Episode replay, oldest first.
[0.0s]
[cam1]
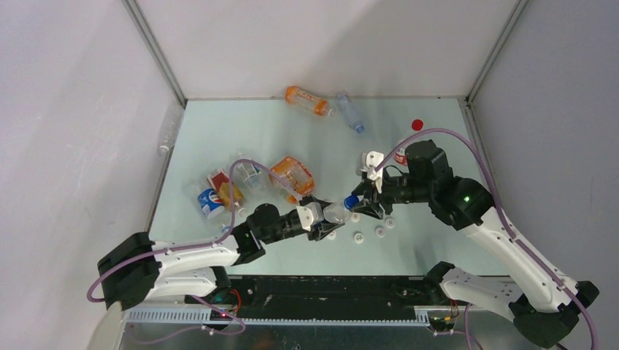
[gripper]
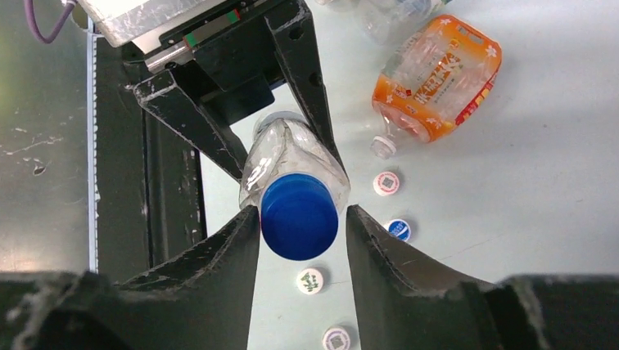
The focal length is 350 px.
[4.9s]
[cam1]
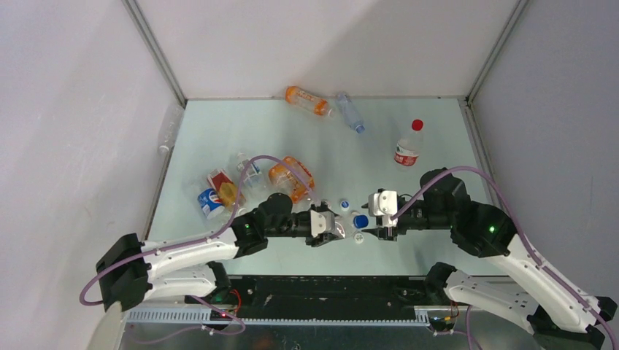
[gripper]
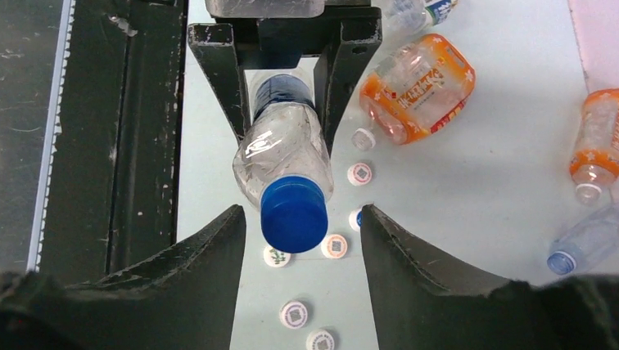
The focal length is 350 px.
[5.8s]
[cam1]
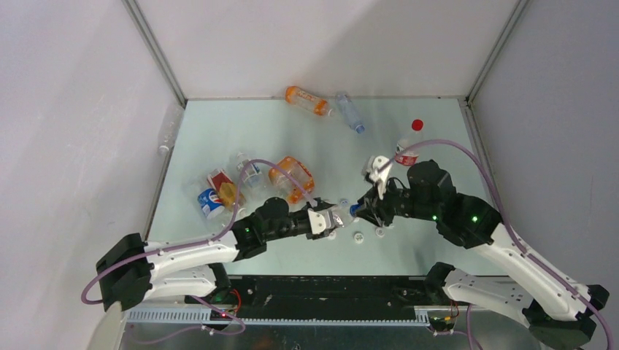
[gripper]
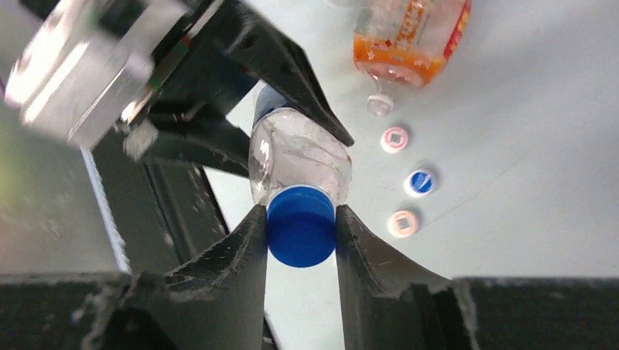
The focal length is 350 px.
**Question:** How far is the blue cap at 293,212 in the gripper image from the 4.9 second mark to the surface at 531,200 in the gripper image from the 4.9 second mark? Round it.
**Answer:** 0.53 m

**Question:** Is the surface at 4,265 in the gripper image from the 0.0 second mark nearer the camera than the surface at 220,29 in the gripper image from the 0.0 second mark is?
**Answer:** No

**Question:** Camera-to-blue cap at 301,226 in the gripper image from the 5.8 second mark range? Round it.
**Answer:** 0.13 m

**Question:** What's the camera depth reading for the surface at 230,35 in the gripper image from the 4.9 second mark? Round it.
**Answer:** 0.16 m

